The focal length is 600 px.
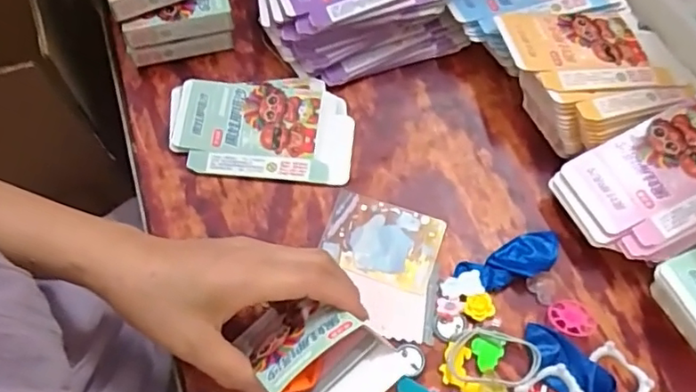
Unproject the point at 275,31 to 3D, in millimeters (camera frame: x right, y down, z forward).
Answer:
(-63, -143, 519)

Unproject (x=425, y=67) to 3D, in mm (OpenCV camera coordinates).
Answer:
(70, -116, 538)

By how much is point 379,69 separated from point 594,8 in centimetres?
19.1

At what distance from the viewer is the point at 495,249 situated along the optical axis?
1.510 feet

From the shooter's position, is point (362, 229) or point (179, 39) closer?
point (362, 229)

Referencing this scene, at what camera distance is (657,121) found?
457mm

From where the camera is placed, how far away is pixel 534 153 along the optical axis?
500mm

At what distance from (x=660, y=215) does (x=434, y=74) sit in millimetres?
220

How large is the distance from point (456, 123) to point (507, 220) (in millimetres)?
97

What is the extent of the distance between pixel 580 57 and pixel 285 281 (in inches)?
12.04

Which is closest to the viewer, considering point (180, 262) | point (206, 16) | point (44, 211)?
point (180, 262)

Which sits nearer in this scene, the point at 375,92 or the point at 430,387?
the point at 430,387

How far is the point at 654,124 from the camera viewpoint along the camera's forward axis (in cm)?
45.6

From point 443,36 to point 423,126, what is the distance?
9.1 centimetres

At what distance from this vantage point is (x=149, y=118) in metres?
0.514

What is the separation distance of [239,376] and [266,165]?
0.188 m

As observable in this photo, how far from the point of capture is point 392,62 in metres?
0.538

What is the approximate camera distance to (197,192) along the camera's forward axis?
1.587 ft

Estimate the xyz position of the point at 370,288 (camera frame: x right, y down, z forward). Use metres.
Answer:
(0.017, 0.069, 0.448)

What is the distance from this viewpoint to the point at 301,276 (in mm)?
353

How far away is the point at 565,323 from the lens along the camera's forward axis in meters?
0.423

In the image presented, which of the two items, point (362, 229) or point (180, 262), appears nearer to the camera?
point (180, 262)

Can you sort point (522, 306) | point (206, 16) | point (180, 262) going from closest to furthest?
point (180, 262) → point (522, 306) → point (206, 16)
